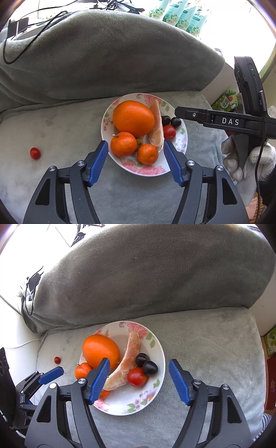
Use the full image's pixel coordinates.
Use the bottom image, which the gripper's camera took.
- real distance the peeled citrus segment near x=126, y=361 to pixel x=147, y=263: 15.2 cm
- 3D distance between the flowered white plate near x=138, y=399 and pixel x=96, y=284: 20.1 cm
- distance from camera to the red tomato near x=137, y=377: 15.3 cm
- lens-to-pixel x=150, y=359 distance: 17.6 cm
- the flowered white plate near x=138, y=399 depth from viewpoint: 14.7 cm
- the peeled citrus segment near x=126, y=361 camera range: 16.8 cm
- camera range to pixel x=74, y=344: 27.8 cm
